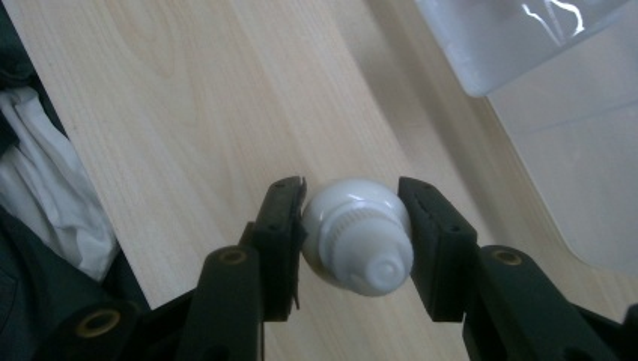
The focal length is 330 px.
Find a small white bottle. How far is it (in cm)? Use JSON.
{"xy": [357, 245], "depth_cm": 7.5}
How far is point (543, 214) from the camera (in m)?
0.18
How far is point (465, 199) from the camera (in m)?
0.18
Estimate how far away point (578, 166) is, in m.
0.18
